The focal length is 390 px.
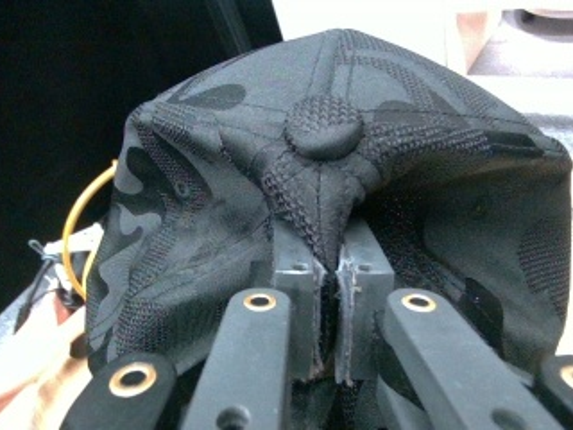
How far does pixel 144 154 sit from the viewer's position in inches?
5.07

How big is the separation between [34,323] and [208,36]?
4.345 ft

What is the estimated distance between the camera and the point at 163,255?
121mm

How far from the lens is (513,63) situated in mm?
1542

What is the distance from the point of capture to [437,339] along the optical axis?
2.49 inches

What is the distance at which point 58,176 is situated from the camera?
1.379m

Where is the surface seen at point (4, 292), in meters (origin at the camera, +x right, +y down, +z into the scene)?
(-1.013, 0.280, 1.376)

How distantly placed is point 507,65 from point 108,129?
5.192 feet

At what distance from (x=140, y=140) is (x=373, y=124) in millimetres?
75

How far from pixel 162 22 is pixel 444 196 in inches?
64.61

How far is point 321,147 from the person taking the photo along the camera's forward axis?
89 mm

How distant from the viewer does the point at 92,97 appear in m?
1.380

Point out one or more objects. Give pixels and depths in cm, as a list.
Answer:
- top button (324,126): 9.1 cm

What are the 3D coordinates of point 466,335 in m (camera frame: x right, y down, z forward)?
(0.030, 0.020, 0.064)

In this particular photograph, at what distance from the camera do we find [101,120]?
143.3cm

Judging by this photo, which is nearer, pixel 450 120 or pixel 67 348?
pixel 450 120

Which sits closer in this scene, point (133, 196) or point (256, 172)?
point (256, 172)

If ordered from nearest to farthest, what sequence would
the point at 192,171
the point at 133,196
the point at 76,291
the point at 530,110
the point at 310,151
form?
the point at 310,151
the point at 192,171
the point at 133,196
the point at 76,291
the point at 530,110
